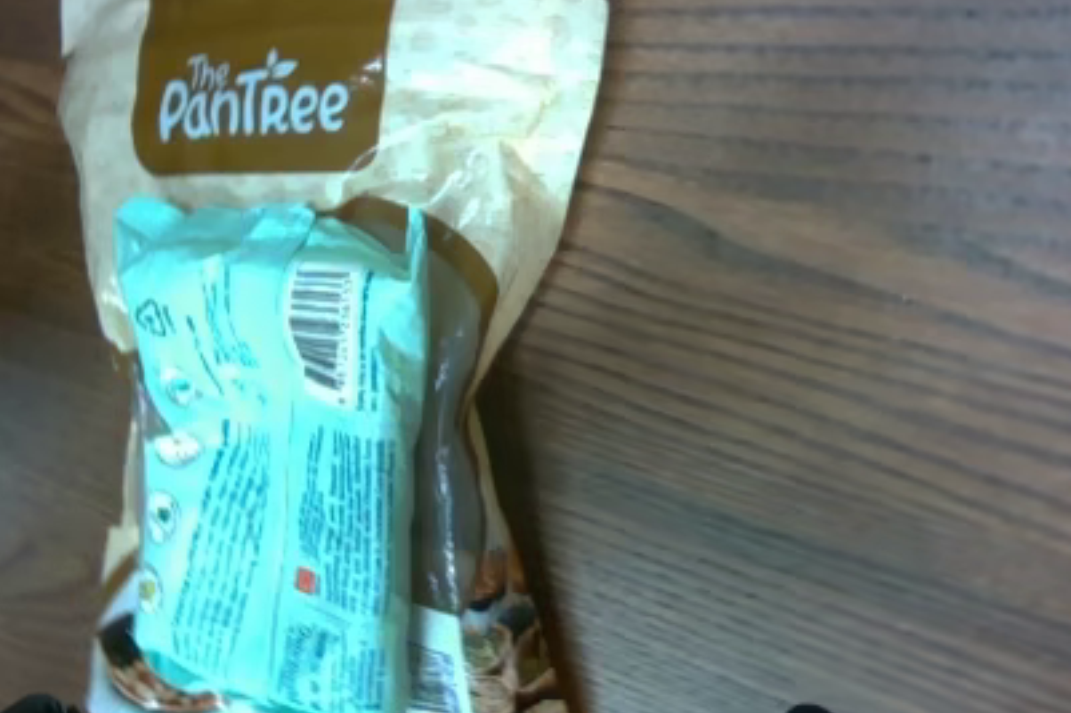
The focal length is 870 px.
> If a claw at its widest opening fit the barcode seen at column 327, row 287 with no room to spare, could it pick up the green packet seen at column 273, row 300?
No
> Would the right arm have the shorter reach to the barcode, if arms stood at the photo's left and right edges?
No
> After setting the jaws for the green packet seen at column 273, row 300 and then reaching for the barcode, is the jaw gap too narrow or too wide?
Too wide
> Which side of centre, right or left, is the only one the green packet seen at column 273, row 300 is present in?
Left
